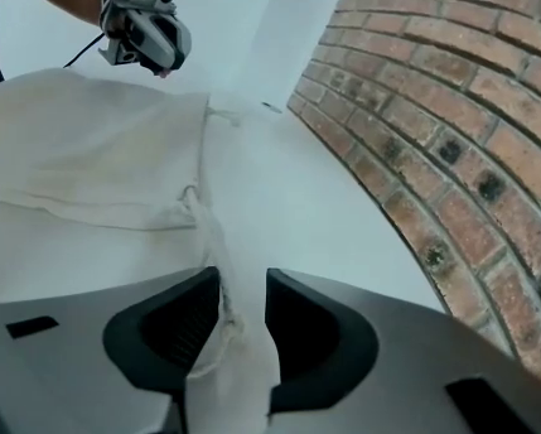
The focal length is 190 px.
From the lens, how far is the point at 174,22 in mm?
154

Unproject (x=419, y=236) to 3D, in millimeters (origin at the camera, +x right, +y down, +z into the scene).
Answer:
(232, 39, 269)

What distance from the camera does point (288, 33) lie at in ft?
1.39

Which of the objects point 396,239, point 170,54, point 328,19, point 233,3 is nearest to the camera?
point 170,54

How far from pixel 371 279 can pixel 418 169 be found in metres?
0.20

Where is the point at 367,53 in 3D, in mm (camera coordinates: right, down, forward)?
(240, -358, 319)

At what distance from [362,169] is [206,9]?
2.079 ft

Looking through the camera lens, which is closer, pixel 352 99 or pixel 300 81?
pixel 352 99

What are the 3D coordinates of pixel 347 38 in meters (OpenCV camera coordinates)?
(0.225, -0.455, 0.357)

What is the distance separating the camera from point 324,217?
23.3 cm

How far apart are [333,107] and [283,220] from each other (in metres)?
0.39

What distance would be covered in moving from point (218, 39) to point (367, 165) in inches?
22.18

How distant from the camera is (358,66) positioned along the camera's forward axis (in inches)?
13.60

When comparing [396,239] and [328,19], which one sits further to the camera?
[328,19]

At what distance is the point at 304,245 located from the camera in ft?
0.60

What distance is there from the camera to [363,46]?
0.32 m

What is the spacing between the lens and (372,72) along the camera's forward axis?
31.9cm

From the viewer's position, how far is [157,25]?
130 millimetres

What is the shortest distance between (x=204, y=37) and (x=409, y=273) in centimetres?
75.2

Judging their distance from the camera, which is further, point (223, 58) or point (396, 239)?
point (223, 58)

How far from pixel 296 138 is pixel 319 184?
16.9 cm

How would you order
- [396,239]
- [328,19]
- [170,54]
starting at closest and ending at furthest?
[170,54], [396,239], [328,19]

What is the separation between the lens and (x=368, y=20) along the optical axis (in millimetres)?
293
